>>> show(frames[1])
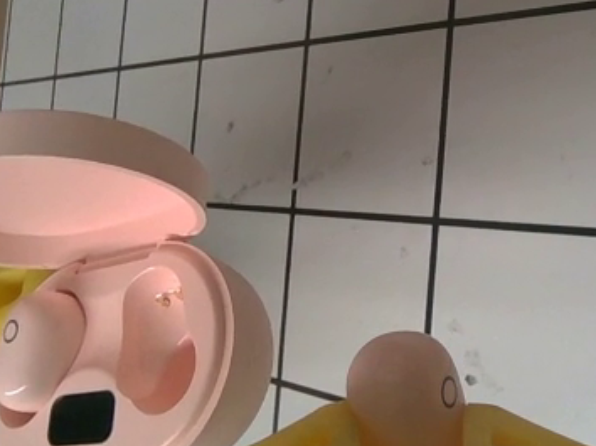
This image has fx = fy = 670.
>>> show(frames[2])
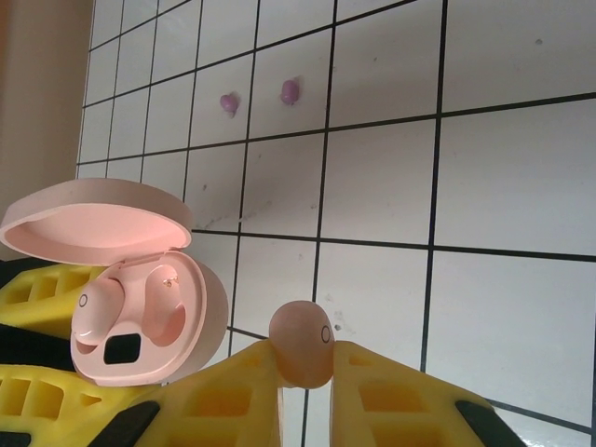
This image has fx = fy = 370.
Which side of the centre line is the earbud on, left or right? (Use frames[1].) left
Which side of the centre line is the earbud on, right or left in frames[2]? left
